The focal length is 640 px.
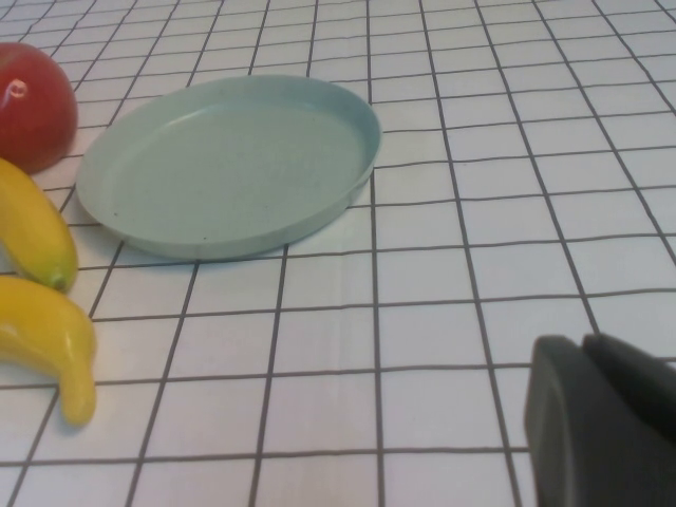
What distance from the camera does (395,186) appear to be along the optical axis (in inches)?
14.42

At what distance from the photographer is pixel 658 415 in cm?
8.9

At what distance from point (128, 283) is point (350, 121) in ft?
0.567

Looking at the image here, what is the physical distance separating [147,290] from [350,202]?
117 millimetres

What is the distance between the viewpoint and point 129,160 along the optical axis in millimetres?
410

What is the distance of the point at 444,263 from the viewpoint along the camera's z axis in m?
0.316

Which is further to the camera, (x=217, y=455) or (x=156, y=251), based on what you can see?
(x=156, y=251)

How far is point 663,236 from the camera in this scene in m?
0.312

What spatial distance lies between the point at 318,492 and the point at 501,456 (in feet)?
0.224

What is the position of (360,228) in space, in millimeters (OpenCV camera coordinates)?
(13, -21, 342)

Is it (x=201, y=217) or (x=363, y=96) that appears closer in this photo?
(x=201, y=217)

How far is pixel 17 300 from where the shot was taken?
11.27 inches

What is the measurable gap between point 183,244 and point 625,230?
0.221 m

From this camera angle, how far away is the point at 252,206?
14.25 inches

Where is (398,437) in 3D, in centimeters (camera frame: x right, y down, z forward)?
(2.4, 6.6, 24.8)

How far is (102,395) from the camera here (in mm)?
281

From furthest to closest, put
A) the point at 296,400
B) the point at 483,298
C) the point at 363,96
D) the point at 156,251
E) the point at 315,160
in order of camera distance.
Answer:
the point at 363,96, the point at 315,160, the point at 156,251, the point at 483,298, the point at 296,400

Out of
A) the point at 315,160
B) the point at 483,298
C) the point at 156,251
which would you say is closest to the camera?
the point at 483,298

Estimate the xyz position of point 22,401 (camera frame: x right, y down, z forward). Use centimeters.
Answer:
(-13.8, 5.9, 28.5)

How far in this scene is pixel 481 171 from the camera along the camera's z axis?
36.8 centimetres

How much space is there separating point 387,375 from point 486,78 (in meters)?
0.263

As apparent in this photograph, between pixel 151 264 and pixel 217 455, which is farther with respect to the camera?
pixel 151 264

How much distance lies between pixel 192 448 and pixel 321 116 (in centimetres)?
24.5
